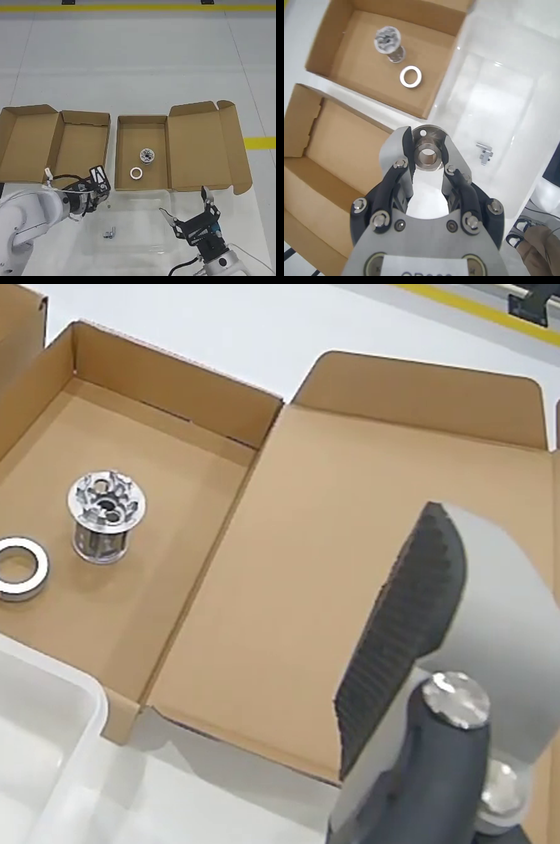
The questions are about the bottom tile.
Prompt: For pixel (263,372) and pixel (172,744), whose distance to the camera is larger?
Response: pixel (263,372)

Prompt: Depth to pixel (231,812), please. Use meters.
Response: about 0.40 m

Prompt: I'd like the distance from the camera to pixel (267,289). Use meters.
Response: about 1.51 m

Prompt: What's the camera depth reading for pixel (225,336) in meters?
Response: about 1.35 m

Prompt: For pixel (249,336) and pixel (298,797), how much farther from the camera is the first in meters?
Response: about 0.96 m

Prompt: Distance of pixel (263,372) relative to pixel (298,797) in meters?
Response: about 1.05 m

